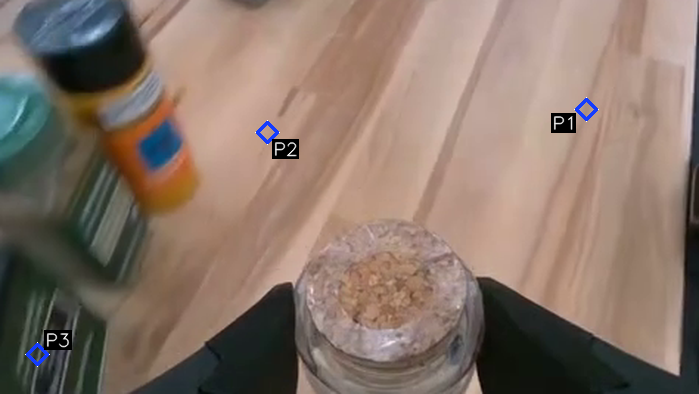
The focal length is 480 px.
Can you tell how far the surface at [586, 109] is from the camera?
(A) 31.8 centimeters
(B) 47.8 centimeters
A
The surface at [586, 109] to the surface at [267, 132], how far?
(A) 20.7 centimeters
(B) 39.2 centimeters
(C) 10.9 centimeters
A
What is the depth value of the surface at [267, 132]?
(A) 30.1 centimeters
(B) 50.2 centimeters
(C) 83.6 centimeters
A
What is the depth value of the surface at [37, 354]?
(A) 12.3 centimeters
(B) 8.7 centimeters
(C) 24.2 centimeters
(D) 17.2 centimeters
D
